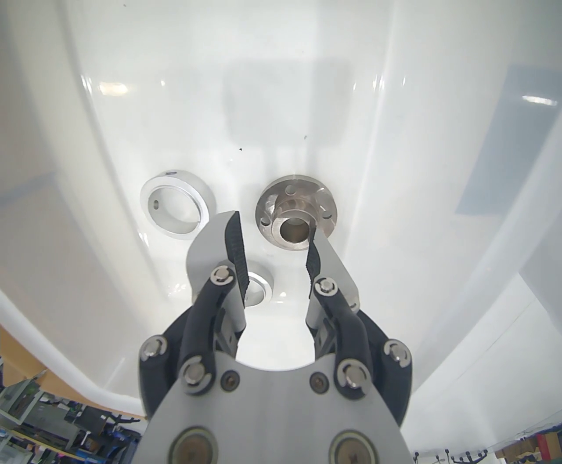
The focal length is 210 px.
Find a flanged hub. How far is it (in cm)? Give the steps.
Pixel: (296, 216)
Edge pixels: (260, 232), (330, 192)
Size in the image = sqrt((330 - 260)**2 + (232 - 192)**2) = 81 px
Real size ~ 5.4 cm
Depth = focal length * real size / size in the image = 210 * 5.4 / 81 = 14.0 cm
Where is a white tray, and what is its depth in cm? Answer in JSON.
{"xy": [282, 100], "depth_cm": 11.5}
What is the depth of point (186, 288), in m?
0.21
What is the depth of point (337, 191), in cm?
14.1
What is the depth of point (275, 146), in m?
0.13
